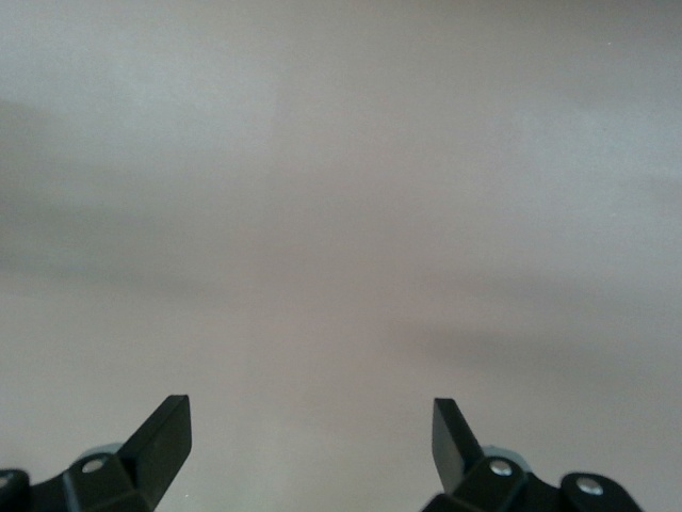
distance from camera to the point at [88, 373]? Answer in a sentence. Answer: The point at [88, 373] has a depth from the camera of 22.8 inches.
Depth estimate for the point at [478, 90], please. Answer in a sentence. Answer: The point at [478, 90] has a depth from the camera of 18.8 inches.
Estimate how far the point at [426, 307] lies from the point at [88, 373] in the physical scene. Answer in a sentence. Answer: distance from the point at [88, 373] to the point at [426, 307] is roughly 18.9 inches
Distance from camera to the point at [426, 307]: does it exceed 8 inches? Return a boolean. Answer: True
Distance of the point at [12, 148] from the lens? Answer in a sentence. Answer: The point at [12, 148] lies at roughly 20.5 inches from the camera.
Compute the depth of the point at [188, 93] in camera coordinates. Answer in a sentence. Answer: Looking through the camera, the point at [188, 93] is about 19.5 inches away.
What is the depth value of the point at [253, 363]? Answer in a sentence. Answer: The point at [253, 363] is at a depth of 22.2 inches.
